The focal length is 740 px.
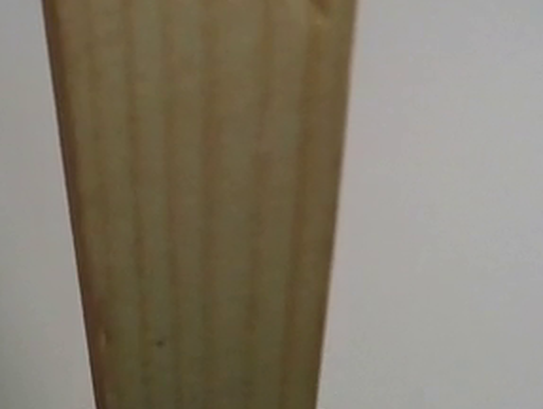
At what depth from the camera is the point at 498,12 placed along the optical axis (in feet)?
1.840

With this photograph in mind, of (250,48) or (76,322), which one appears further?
(76,322)

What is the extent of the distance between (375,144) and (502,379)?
18.6cm

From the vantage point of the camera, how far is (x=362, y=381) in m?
0.530

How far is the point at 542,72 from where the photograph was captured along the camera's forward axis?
1.785 feet

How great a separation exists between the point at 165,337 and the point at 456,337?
48.0cm

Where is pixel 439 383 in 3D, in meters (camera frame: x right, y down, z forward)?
(0.113, 0.122, 0.518)

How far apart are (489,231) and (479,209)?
0.056 feet

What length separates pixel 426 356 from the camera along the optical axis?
1.717 ft

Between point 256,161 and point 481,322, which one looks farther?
point 481,322

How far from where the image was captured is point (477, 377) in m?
0.513

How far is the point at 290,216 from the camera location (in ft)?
0.204

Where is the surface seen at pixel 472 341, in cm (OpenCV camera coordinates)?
(13.5, 9.3, 51.8)

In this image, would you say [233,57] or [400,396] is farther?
[400,396]

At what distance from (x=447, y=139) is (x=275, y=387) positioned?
50.0 centimetres

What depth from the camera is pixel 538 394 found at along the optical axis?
0.502 meters

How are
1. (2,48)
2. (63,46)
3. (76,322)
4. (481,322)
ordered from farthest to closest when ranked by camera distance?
(2,48) > (76,322) > (481,322) > (63,46)

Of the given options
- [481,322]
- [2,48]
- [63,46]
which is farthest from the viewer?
[2,48]

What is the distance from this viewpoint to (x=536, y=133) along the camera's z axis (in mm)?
536

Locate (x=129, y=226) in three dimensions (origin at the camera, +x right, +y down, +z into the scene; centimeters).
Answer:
(-1.2, 0.2, 6.1)

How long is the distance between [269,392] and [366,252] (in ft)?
1.583

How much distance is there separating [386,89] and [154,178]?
52.6cm

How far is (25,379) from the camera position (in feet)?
1.966
